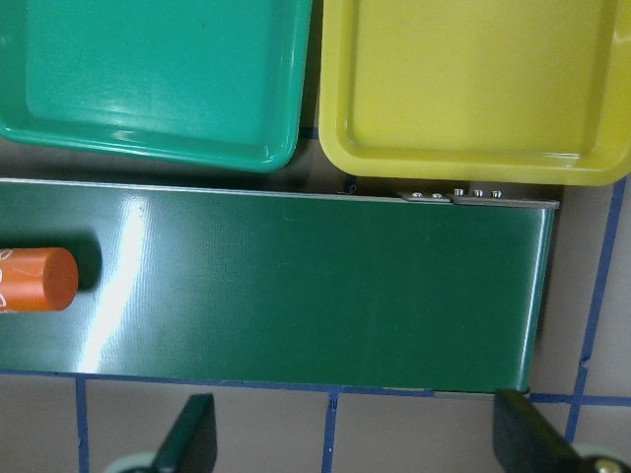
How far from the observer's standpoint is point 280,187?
40.2 centimetres

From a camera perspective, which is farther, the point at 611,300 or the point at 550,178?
the point at 611,300

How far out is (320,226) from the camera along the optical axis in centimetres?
33.9

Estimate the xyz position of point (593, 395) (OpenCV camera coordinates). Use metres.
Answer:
(0.266, 0.159, 0.445)

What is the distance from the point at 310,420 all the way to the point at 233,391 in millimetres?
81

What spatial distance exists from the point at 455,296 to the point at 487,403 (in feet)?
0.535

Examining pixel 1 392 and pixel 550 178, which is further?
pixel 1 392

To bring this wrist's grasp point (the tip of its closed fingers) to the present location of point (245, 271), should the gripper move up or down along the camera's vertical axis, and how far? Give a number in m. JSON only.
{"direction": "up", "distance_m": 0.031}

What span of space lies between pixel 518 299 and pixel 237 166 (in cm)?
24.6

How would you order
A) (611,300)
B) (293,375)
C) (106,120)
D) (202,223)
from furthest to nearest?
(611,300), (106,120), (293,375), (202,223)

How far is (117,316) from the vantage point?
35.4cm

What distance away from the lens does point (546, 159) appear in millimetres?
389

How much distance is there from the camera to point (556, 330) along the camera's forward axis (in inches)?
16.92

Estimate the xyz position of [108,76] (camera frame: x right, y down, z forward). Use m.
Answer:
(-0.178, -0.132, 0.380)

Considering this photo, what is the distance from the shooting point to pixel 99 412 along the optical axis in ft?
1.468

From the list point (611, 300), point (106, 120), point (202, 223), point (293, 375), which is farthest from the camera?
point (611, 300)

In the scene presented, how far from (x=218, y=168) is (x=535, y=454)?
0.335 meters

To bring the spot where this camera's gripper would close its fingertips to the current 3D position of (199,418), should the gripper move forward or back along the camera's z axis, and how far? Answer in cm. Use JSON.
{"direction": "back", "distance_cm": 3.1}

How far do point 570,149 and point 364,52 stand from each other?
0.196m

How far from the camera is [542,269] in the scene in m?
0.349

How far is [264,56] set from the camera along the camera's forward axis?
0.378 metres

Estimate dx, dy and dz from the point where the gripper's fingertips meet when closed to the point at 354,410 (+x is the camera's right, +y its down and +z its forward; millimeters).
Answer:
(22, 113, 287)

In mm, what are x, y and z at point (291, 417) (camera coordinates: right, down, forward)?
(-30, 181, 448)

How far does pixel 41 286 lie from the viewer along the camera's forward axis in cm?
31.7

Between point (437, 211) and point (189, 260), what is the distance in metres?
0.189

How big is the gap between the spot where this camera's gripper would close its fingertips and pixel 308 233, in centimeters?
19.2

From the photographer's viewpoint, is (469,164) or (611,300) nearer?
(469,164)
